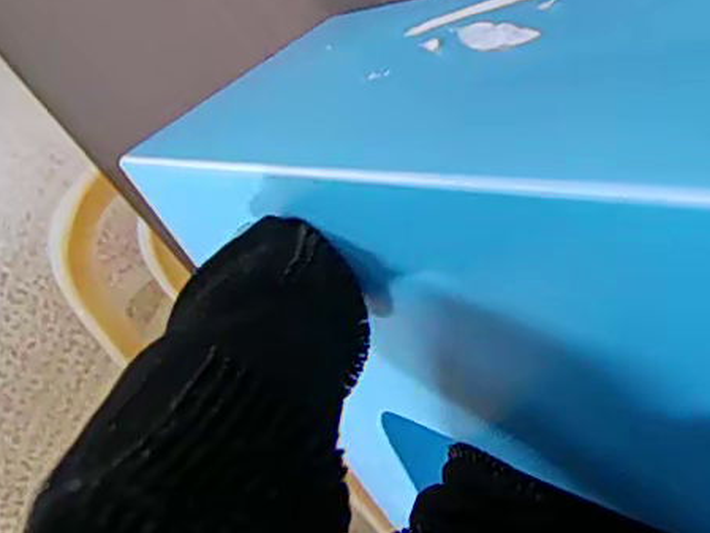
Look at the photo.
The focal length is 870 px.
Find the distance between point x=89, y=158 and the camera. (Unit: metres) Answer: About 0.441 m
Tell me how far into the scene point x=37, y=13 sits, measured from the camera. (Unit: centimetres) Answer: About 34.0 cm
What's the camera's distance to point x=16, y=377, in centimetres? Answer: About 42.5 cm
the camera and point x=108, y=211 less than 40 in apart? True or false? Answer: True
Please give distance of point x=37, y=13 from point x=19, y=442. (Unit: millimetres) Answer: About 188 mm
